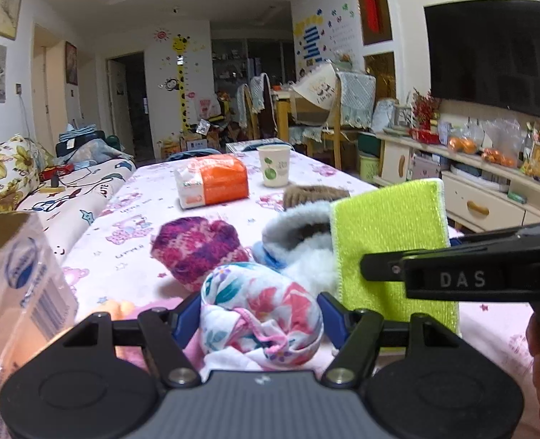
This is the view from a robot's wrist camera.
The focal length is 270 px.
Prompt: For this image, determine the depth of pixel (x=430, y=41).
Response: I'd say 120.9 cm.

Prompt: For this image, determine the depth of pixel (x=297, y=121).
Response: I'd say 218.0 cm.

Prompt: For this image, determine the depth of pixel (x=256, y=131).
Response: I'd say 255.6 cm.

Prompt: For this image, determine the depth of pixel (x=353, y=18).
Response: I'd say 183.8 cm.

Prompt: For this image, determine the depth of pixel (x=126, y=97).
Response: I'd say 388.2 cm.

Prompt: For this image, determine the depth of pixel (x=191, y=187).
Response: I'd say 43.2 cm.

